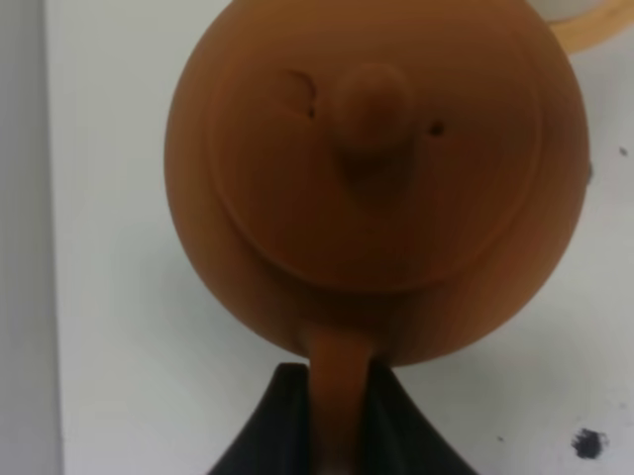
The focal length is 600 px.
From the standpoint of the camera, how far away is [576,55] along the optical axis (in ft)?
0.62

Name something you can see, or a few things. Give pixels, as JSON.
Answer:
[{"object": "brown teapot", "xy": [375, 167]}]

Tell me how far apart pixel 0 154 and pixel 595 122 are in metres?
0.33

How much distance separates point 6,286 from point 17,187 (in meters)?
0.06

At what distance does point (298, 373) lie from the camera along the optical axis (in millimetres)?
113

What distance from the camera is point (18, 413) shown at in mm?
366

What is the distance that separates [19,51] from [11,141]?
0.05 metres

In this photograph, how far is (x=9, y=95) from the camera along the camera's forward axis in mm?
361

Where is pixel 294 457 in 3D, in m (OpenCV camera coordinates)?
(-0.004, 0.032, 0.088)

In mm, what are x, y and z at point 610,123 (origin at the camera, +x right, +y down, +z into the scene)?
(88, -36, 184)

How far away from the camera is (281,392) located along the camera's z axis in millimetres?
105

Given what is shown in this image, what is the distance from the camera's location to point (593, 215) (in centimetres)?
18.7

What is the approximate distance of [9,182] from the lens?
1.208 feet

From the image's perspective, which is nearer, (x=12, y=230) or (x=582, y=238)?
(x=582, y=238)

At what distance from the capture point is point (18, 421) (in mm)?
366
